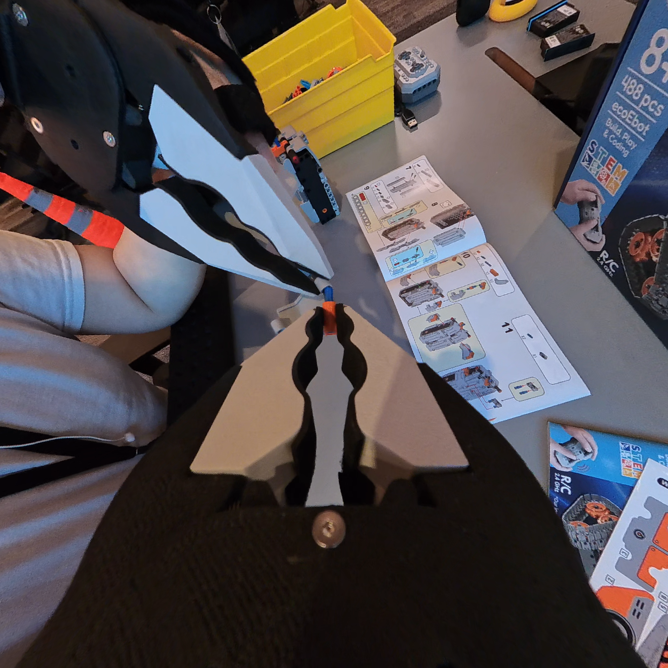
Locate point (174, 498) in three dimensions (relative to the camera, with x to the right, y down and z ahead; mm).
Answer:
(-33, 34, 59)

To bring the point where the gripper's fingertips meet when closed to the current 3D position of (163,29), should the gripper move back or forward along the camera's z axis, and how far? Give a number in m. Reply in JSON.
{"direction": "back", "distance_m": 0.050}

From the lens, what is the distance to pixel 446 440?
70 millimetres

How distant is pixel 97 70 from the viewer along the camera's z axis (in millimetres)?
109

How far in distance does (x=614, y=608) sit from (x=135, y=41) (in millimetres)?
406

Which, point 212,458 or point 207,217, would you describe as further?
point 207,217

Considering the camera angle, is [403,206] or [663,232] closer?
[663,232]

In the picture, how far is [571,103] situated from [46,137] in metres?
0.546

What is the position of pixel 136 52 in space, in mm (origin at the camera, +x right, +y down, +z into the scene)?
(-73, -104, 104)

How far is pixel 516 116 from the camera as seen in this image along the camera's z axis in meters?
0.387

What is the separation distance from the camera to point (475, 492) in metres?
0.059

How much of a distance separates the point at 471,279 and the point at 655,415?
18.5 cm

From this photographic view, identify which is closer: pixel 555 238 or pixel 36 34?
pixel 36 34

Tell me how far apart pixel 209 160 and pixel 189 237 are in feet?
0.142

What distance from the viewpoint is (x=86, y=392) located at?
0.967 feet

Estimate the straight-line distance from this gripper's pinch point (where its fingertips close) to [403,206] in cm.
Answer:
29.6

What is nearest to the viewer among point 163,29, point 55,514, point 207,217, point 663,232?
point 163,29

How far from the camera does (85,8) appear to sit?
101mm

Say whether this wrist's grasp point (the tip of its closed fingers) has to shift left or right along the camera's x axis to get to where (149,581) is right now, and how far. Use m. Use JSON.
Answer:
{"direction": "left", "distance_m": 0.028}

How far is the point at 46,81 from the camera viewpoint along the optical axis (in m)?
0.118

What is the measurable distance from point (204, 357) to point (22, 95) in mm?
283

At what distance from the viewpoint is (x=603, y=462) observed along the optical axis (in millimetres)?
220

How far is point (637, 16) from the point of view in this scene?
0.578 ft

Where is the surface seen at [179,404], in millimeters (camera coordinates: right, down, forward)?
(-195, 89, 353)

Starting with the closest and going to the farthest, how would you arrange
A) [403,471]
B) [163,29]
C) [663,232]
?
[403,471]
[163,29]
[663,232]

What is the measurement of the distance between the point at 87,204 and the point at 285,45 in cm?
252.8

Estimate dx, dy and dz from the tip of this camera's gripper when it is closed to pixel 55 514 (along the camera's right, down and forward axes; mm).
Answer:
(-233, 165, 83)
